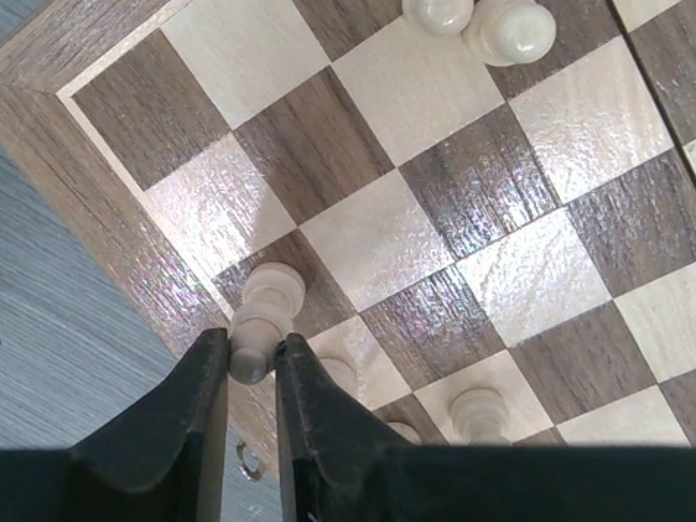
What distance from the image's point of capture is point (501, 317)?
0.592ft

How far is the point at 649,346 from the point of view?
0.602ft

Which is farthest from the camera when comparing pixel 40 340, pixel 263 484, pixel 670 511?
pixel 263 484

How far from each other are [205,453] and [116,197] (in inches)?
4.12

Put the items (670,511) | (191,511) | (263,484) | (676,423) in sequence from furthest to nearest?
(263,484) > (676,423) > (191,511) > (670,511)

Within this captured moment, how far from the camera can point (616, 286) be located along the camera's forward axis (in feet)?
0.578

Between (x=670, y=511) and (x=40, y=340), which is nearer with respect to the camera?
(x=670, y=511)

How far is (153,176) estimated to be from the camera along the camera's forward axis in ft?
0.540

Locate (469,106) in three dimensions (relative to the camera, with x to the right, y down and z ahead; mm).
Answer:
(28, -37, 157)

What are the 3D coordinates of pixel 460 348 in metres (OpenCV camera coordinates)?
(0.031, 0.025, 0.185)

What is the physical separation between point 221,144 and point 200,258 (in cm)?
3.4

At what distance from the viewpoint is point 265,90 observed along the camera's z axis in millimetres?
155

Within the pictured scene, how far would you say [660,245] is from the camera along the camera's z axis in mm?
171

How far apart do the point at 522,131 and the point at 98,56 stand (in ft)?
0.347

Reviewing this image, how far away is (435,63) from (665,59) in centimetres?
5.1

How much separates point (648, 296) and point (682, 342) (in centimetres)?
1.8

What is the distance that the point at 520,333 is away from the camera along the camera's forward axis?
18.3cm

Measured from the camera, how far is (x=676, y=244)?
0.562ft

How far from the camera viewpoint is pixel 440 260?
0.570ft

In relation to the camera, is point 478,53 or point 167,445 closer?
point 167,445

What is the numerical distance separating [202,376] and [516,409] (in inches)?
4.61

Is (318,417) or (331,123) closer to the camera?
(318,417)

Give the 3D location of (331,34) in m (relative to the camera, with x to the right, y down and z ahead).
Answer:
(-0.004, -0.053, 0.150)
